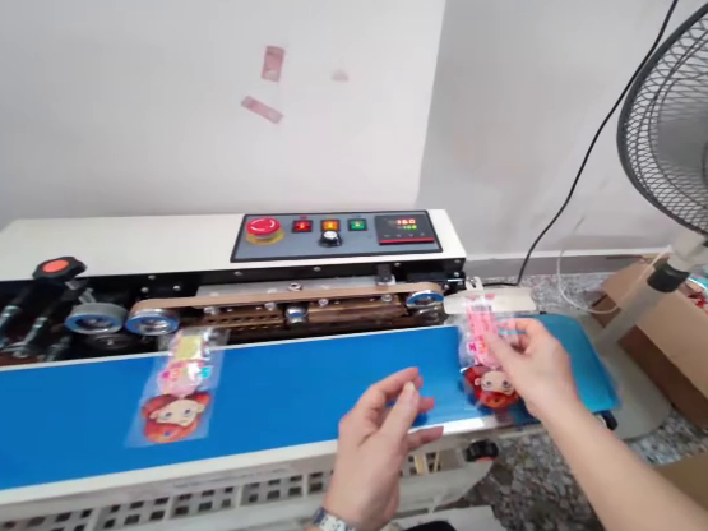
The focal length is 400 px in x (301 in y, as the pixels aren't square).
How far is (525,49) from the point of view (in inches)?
22.12

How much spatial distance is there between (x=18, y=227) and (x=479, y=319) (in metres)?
0.559

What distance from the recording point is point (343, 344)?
0.503 metres

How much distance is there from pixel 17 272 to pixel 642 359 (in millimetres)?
1116

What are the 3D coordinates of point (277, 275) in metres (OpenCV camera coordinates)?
(-0.085, 0.011, 0.511)

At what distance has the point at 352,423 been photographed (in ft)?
1.212

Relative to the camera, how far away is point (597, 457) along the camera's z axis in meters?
0.318

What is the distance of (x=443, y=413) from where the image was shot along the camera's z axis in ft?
1.640

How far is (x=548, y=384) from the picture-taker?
0.366 meters

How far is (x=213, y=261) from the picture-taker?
50.5 centimetres

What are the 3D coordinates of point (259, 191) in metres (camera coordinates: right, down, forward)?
(-0.132, -0.146, 0.603)

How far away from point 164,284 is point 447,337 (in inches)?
13.45

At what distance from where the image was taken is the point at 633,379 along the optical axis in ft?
2.861

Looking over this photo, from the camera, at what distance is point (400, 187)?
0.602 metres

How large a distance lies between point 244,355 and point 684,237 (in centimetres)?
63.5

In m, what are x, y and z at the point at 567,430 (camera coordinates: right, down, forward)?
(0.176, 0.177, 0.337)

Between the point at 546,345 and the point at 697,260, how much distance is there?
0.389 metres
